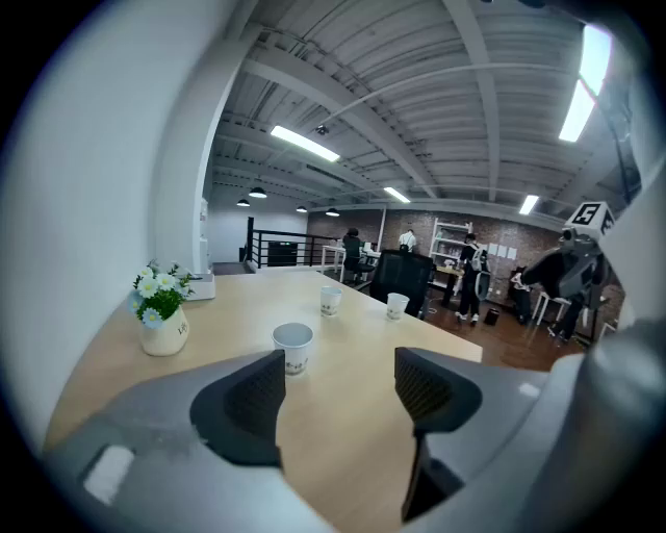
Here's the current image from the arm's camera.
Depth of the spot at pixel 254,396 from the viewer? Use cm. About 5.4 centimetres.
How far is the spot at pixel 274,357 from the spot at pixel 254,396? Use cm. That's roughly 2.3 centimetres.
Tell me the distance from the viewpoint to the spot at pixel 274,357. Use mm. Estimated at 75 millimetres.
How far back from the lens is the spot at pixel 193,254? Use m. Around 0.745 metres.
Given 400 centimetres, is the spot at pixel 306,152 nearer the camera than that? yes
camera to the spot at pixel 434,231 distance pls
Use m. The spot at pixel 434,231 sits about 3.920 metres away.
